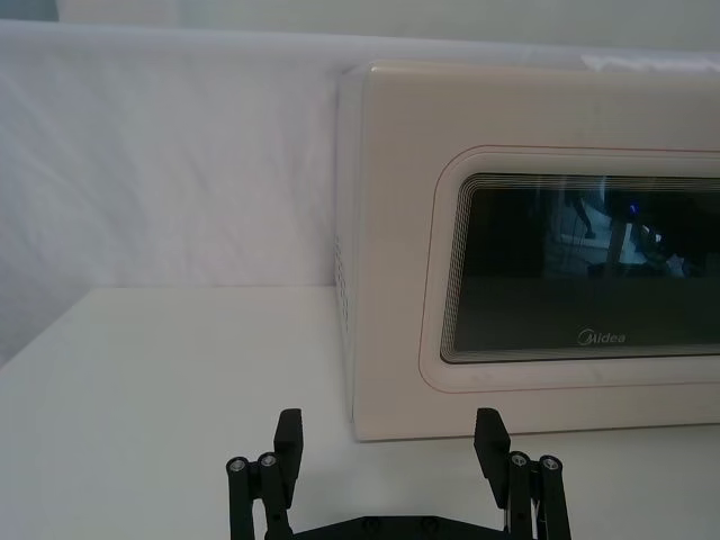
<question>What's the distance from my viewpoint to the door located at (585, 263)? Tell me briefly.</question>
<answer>Seen from the camera, the door located at (585, 263) lies at a depth of 10.8 inches.</answer>
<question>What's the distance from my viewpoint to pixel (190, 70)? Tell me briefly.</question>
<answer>Seen from the camera, pixel (190, 70) lies at a depth of 18.2 inches.</answer>
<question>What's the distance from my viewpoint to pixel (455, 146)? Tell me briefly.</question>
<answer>Seen from the camera, pixel (455, 146) lies at a depth of 9.0 inches.</answer>
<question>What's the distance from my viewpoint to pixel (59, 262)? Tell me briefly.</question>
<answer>Seen from the camera, pixel (59, 262) lies at a depth of 20.8 inches.</answer>
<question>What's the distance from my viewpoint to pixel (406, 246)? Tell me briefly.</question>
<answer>Seen from the camera, pixel (406, 246) lies at a depth of 9.8 inches.</answer>
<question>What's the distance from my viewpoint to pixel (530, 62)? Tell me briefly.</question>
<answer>Seen from the camera, pixel (530, 62) lies at a depth of 19.5 inches.</answer>
